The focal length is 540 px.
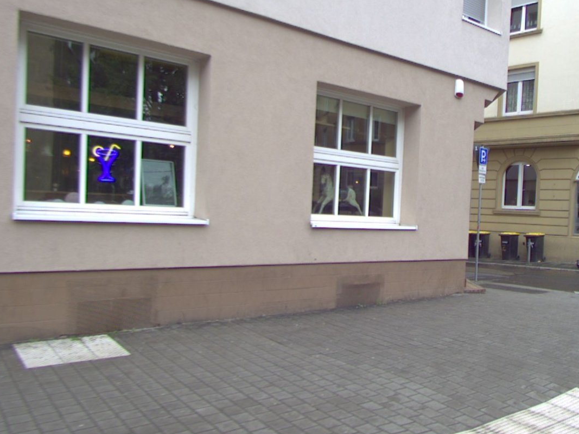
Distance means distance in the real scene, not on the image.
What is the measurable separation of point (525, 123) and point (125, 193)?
17763mm

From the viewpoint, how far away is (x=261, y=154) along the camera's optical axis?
23.9ft

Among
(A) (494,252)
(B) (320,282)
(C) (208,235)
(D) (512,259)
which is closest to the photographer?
(C) (208,235)

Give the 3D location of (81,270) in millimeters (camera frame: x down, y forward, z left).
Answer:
(563, 6110, 2250)

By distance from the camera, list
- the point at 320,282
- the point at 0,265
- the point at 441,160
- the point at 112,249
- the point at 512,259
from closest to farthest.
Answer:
the point at 0,265 → the point at 112,249 → the point at 320,282 → the point at 441,160 → the point at 512,259

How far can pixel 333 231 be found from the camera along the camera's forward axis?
799 cm

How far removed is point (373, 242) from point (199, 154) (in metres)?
3.06

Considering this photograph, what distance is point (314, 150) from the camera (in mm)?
8184

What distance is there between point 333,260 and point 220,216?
1934mm

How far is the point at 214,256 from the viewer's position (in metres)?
6.95

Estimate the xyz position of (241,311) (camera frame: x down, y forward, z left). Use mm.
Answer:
(1207, 7193, 624)

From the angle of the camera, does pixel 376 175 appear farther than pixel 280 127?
Yes

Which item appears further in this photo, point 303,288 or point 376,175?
point 376,175

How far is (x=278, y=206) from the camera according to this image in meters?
7.46

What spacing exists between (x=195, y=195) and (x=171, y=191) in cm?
31

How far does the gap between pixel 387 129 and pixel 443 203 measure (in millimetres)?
1609

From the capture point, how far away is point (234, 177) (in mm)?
7057

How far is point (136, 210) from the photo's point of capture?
678 cm

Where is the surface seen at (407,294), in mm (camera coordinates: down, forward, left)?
(1253, 8872, -1978)

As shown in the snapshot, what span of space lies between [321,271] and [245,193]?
1644 millimetres

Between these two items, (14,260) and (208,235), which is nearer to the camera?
(14,260)

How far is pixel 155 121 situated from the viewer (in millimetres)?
7855

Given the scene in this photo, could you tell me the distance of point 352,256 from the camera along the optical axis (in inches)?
323
